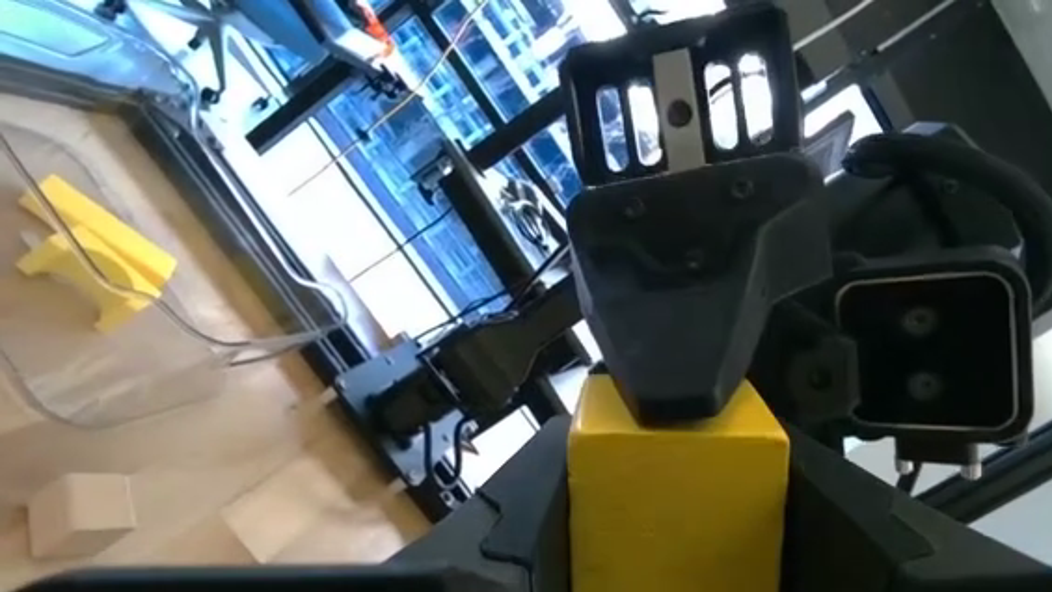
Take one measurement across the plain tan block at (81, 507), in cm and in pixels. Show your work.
Real size ≈ 4.2 cm
Edges: (81, 473), (81, 555)
Apparent size = 555 − 473 = 82 px
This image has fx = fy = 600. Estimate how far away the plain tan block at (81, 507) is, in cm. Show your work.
Distance from the camera = focal length × real size / apparent size = 600 × 4.2 / 82 = 30.7 cm
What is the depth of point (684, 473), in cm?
8.2
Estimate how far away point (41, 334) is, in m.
0.360
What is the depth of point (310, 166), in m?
2.859
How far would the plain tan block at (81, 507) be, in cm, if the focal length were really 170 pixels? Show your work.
Distance from the camera = focal length × real size / apparent size = 170 × 4.2 / 82 = 8.7 cm
